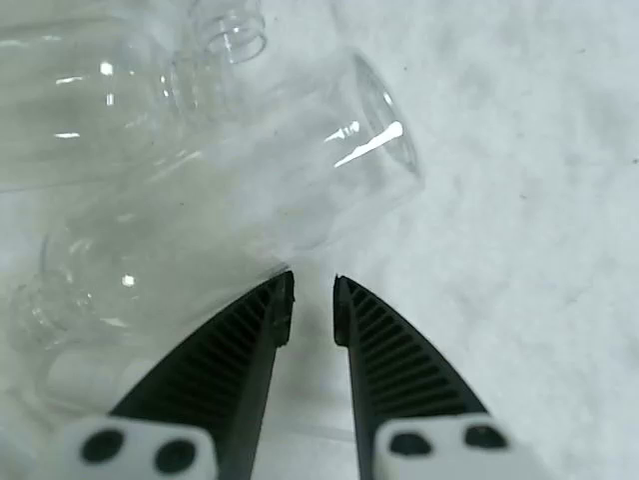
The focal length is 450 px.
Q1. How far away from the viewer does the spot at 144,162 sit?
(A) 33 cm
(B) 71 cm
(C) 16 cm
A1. (C)

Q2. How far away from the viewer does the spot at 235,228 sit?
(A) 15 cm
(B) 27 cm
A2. (A)

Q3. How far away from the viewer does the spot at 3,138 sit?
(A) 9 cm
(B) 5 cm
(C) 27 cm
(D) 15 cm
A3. (D)

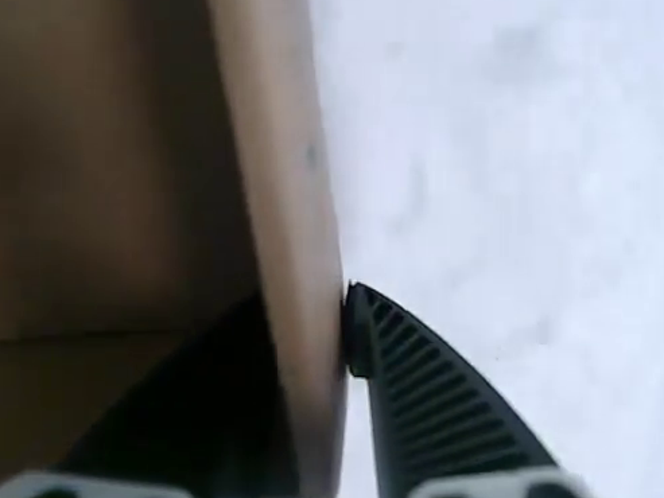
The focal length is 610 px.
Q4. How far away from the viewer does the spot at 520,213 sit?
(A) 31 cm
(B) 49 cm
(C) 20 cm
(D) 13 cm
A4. (D)

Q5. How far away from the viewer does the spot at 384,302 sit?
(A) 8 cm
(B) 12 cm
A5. (B)

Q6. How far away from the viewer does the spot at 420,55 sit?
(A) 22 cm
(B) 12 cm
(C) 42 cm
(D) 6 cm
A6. (B)

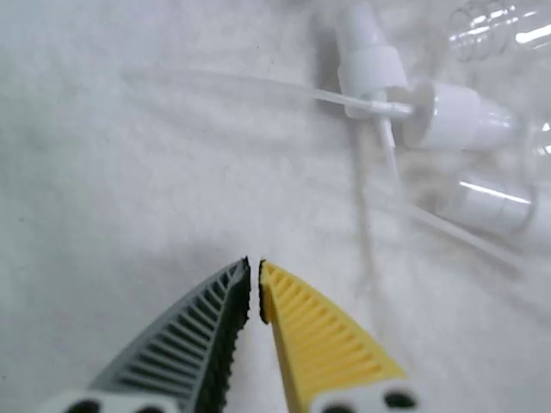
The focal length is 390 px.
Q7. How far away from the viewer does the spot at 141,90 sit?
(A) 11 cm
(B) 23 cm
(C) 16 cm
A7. (C)

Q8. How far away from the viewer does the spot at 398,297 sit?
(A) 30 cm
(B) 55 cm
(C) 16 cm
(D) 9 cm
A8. (C)

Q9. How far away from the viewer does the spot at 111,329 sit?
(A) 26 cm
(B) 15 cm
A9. (B)

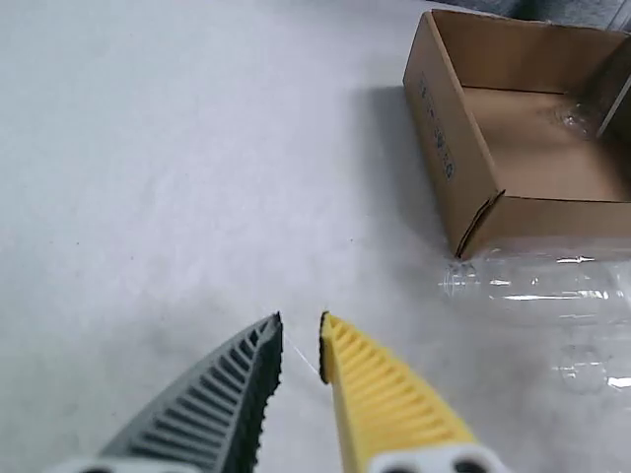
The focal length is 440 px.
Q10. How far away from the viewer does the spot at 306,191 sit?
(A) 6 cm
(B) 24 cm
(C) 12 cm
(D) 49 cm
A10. (B)

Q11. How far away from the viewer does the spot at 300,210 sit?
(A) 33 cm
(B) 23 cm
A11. (B)

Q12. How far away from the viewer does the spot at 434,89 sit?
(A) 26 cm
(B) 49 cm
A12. (A)

